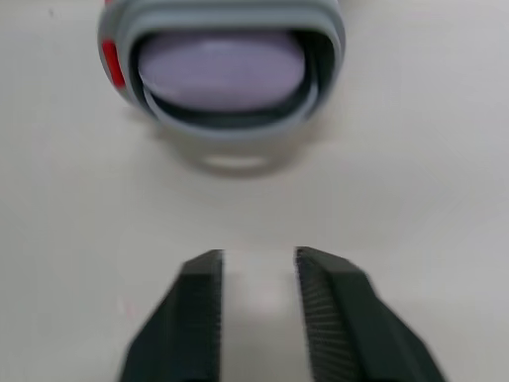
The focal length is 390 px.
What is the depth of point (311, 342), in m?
0.072
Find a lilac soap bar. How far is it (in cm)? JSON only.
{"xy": [245, 70], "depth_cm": 10.2}
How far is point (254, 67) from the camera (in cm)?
10.2
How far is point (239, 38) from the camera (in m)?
0.100
